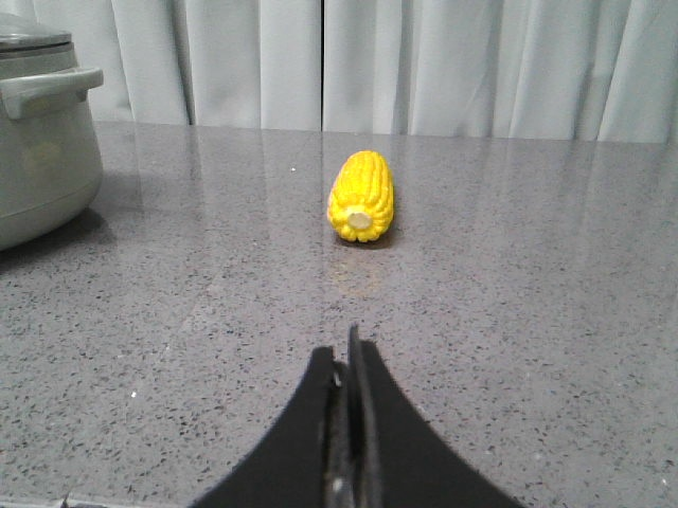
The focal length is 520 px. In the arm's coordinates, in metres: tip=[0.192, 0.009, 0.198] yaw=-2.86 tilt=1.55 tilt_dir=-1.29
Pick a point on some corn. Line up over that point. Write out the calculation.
Corn: at (361, 196)
Where the gripper would land: below the image
Gap right in the image ≈ 0.012 m
Gap up in the image ≈ 0.273 m
Image right, in the arm's axes = (cos(yaw), sin(yaw)) = (cos(-2.86), sin(-2.86)) = (-0.961, -0.278)
Image up, in the arm's axes = (-sin(yaw), cos(yaw)) = (0.278, -0.961)
Move = gap right × image right + gap up × image up = 0.012 × (-0.961, -0.278) + 0.273 × (0.278, -0.961) = (0.064, -0.266) m
Target = tip + move = (0.192, 0.009) + (0.064, -0.266) = (0.256, -0.257) m
Distance to move = √(0.064² + (-0.266)²) = 0.274 m
Already lined up (within 0.02 m)? 0.274 ≥ 0.02, so no
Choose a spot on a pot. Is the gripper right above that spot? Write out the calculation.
Pot: at (50, 159)
Where the gripper would land: below the image
Gap right in the image ≈ -0.203 m
Gap up in the image ≈ 0.261 m
Image right, in the arm's axes = (cos(yaw), sin(yaw)) = (cos(-2.86), sin(-2.86)) = (-0.961, -0.278)
Image up, in the arm's axes = (-sin(yaw), cos(yaw)) = (0.278, -0.961)
Move = gap right × image right + gap up × image up = -0.203 × (-0.961, -0.278) + 0.261 × (0.278, -0.961) = (0.268, -0.194) m
Target = tip + move = (0.192, 0.009) + (0.268, -0.194) = (0.460, -0.185) m
Distance to move = √(0.268² + (-0.194)²) = 0.331 m
Lined up (within 0.02 m)? 0.331 ≥ 0.02, so no
